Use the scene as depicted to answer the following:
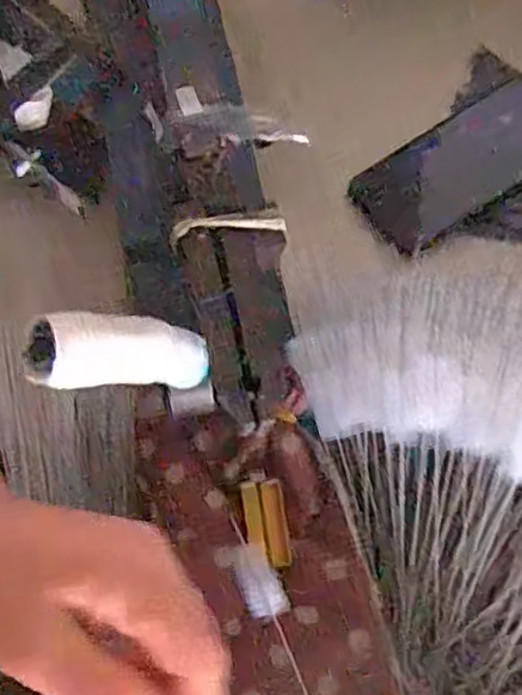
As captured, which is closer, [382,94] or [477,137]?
[477,137]

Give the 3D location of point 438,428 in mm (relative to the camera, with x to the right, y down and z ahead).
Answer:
(91, 43, 387)

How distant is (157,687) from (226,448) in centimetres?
20.3

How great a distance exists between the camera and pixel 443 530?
402mm

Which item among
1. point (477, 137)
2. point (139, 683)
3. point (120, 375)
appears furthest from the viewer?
point (477, 137)

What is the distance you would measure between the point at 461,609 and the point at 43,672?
10.62 inches

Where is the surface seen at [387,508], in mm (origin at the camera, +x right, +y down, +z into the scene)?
(71, 93, 417)

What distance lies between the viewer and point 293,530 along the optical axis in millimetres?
410

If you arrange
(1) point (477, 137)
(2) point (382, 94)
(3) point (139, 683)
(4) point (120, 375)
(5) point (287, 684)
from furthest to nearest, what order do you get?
(2) point (382, 94)
(1) point (477, 137)
(5) point (287, 684)
(4) point (120, 375)
(3) point (139, 683)

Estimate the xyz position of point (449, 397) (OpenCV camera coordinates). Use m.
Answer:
(0.096, 0.027, 0.386)

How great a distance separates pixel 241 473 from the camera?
414mm

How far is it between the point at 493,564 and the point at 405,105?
593 millimetres

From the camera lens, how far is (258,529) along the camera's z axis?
40.6 cm

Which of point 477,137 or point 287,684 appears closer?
point 287,684

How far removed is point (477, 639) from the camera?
1.351ft

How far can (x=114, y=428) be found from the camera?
1.570 feet

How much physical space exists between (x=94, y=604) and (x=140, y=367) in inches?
3.58

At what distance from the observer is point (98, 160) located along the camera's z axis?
0.50 metres

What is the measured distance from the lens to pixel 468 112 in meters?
0.58

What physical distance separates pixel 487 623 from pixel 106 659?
263mm

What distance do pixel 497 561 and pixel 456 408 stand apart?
88 millimetres

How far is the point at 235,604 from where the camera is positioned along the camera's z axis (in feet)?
1.31

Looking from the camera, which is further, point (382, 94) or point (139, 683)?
point (382, 94)
